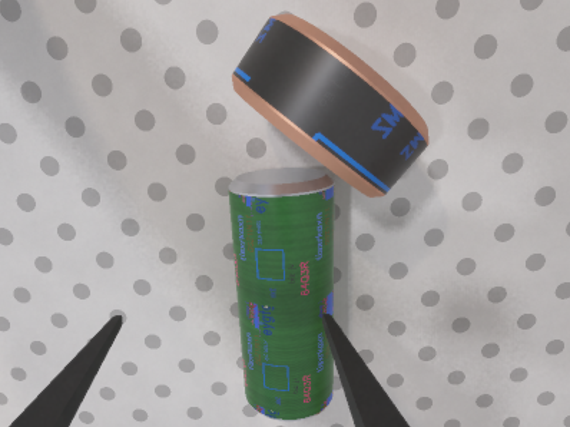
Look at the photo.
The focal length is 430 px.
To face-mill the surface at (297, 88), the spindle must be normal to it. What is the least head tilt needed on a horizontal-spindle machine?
64°
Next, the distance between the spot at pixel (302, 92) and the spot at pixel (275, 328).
0.11 meters
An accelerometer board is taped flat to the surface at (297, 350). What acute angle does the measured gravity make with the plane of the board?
79°
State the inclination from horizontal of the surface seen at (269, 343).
20°
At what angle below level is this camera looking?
75°
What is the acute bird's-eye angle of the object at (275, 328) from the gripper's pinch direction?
87°
